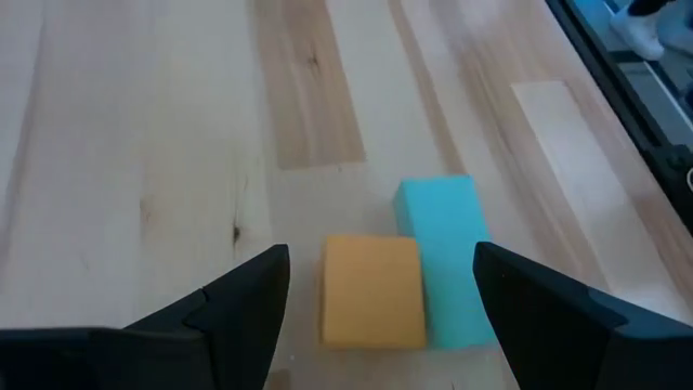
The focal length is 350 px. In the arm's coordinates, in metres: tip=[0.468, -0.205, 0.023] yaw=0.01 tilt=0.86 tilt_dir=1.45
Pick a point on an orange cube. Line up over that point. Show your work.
Orange cube: pixel (371, 291)
Spot straight below the gripper: (382, 259)
Gap right in the picture ~ -0.005 m
Gap up in the picture ~ -0.012 m
Picture right, in the arm's axes = (cos(yaw), sin(yaw)) = (cos(0.01), sin(0.01)) = (1.000, 0.010)
Picture up, in the arm's axes = (-sin(yaw), cos(yaw)) = (-0.010, 1.000)
Move = gap right * picture right + gap up * picture up = -0.005 * (1.000, 0.010) + (-0.012) * (-0.010, 1.000) = (-0.005, -0.012) m
Goal = tip + move = (0.468, -0.205) + (-0.005, -0.012) = (0.463, -0.217) m
Distance to move = sqrt((-0.005)**2 + (-0.012)**2) = 0.013 m
Lined up already (within 0.02 m)? 0.013 < 0.02, so yes
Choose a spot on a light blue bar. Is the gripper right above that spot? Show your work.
Light blue bar: pixel (443, 260)
Spot straight below the gripper: (382, 259)
Gap right in the picture ~ 0.022 m
Gap up in the picture ~ 0.003 m
Picture right, in the arm's axes = (cos(yaw), sin(yaw)) = (cos(0.01), sin(0.01)) = (1.000, 0.010)
Picture up, in the arm's axes = (-sin(yaw), cos(yaw)) = (-0.010, 1.000)
Move = gap right * picture right + gap up * picture up = 0.022 * (1.000, 0.010) + 0.003 * (-0.010, 1.000) = (0.022, 0.003) m
Goal = tip + move = (0.468, -0.205) + (0.022, 0.003) = (0.490, -0.202) m
Distance to move = sqrt(0.022**2 + 0.003**2) = 0.022 m
Lined up (within 0.02 m)? 0.022 >= 0.02, so no
